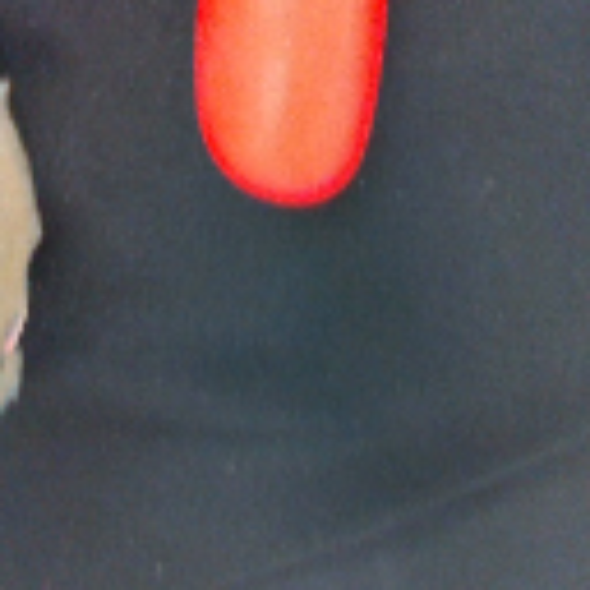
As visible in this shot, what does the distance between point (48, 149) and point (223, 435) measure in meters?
0.104

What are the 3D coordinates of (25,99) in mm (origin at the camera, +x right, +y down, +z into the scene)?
(-85, -48, 179)

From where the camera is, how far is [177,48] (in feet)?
0.568

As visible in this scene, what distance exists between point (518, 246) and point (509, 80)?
45 mm

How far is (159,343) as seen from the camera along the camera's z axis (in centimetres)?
21.2

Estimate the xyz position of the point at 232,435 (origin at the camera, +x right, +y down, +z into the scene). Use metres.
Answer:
(-0.025, 0.042, 0.231)

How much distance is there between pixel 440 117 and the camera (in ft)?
0.600

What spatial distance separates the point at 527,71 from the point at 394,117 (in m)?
0.042

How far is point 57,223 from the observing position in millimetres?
193

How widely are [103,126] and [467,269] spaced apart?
0.130 m

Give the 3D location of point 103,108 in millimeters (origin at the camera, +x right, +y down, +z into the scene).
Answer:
(-61, -46, 180)

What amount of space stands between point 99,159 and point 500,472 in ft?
0.601

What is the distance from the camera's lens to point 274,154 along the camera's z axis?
138mm

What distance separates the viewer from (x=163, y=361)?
21.5cm

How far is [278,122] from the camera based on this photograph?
0.136 meters

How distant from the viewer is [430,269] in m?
0.203

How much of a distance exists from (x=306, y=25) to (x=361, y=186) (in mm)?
68

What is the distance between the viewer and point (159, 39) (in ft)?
0.565
